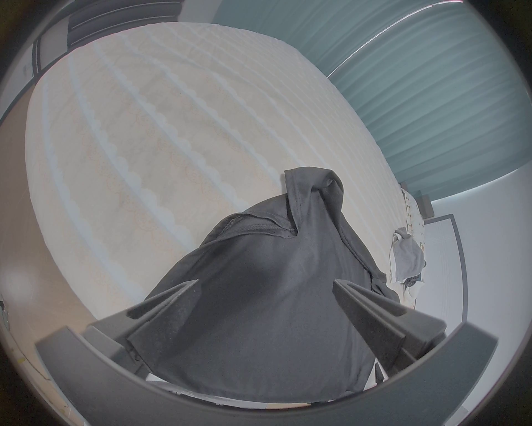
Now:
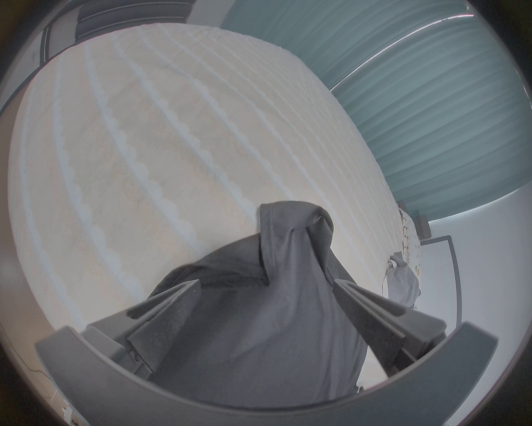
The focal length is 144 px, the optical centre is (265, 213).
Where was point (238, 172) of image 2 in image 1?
[262, 146]
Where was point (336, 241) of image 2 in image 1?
[345, 207]
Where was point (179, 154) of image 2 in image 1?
[214, 132]
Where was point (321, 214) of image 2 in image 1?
[332, 178]
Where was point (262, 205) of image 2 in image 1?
[285, 171]
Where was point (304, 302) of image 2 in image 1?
[324, 255]
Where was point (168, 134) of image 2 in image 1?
[202, 116]
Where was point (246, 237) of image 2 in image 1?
[275, 196]
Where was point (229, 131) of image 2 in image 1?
[250, 115]
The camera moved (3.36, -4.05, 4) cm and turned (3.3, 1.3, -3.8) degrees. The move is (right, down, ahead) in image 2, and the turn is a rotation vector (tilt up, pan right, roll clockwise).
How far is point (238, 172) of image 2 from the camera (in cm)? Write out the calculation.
Match in image 1: (262, 146)
Lens distortion: small
With the camera's turn undone = (262, 146) rotated by (-3.3, -1.3, 3.8) degrees = (263, 156)
Shift in x = 263 - 238 = 25 px
Pixels from centre = 263 - 265 = -2 px
Depth = (focal length * move right - pixels from centre * move ahead) / shift = (144 * 3.36 - (-2) * 4) / 25 = (483.84 - (-8)) / 25 = 491.84 / 25 = 19.7 cm
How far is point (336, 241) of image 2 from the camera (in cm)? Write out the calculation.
Match in image 1: (345, 207)
Lens distortion: too large to triangulate
Estimated depth ~ 27.8 cm
